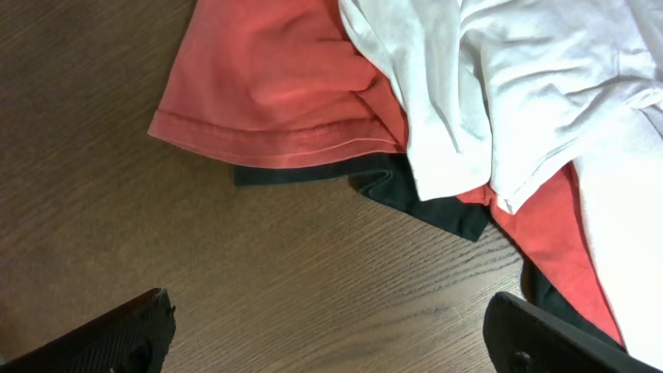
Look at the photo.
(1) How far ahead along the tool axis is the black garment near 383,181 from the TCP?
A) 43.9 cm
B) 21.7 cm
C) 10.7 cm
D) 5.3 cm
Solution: C)
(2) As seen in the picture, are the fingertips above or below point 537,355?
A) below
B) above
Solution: B)
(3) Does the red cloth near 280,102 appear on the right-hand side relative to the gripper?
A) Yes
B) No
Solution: B)
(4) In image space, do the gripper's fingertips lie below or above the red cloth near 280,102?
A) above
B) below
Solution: B)
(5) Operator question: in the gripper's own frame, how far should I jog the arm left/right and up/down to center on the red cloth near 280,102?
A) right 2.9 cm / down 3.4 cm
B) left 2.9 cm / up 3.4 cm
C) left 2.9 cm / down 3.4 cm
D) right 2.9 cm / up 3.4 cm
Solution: B)
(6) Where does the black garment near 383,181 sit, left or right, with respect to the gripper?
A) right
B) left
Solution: A)
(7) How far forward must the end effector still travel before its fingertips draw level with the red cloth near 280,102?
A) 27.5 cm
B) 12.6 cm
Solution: B)
